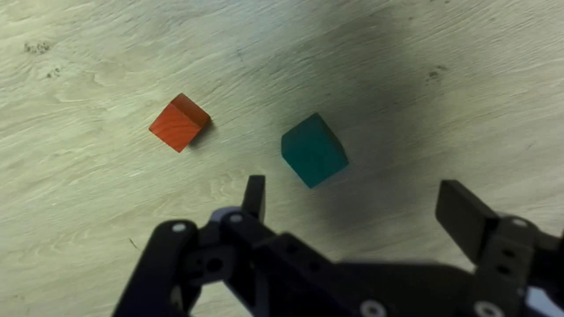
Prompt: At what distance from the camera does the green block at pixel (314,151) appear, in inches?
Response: 12.6

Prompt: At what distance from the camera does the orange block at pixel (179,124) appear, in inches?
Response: 12.7

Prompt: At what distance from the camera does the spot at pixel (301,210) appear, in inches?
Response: 16.1

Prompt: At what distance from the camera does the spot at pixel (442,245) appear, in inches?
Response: 17.1

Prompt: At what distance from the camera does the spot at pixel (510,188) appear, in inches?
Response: 15.6

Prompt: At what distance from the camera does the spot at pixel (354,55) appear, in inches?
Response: 12.9

